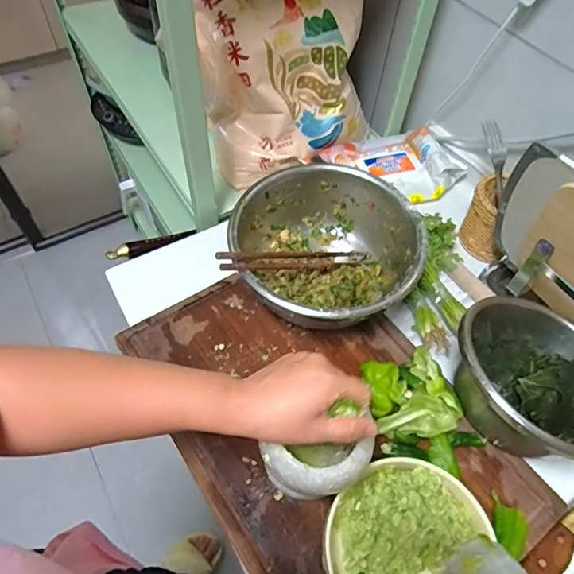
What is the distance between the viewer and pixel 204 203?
706mm

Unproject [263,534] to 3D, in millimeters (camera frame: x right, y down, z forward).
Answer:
(-23, 245, 446)

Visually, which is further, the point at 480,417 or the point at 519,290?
the point at 519,290

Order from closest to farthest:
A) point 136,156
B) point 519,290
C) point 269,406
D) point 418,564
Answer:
1. point 269,406
2. point 418,564
3. point 519,290
4. point 136,156

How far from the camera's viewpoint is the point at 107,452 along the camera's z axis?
1390 mm

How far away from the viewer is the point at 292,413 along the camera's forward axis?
0.342 meters

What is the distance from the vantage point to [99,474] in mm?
1378

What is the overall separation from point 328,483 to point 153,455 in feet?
3.808

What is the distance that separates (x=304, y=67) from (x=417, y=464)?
0.577 metres

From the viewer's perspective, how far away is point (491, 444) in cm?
49.8

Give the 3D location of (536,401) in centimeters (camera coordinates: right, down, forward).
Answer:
(26.0, 11.9, 47.1)

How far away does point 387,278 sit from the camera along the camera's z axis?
62.7 cm

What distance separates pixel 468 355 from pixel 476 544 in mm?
274

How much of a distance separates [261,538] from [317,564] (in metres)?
0.058

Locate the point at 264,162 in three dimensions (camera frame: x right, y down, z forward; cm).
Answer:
(-3.8, -20.8, 75.5)

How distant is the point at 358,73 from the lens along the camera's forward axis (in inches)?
37.93

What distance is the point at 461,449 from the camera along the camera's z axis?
1.657 feet

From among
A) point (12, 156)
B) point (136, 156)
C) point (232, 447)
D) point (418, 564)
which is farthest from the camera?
point (12, 156)

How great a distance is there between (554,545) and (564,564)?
0.016 meters

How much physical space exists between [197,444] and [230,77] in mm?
518

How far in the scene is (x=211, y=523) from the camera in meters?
1.346

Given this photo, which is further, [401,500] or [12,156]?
[12,156]

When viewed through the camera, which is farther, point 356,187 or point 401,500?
point 356,187
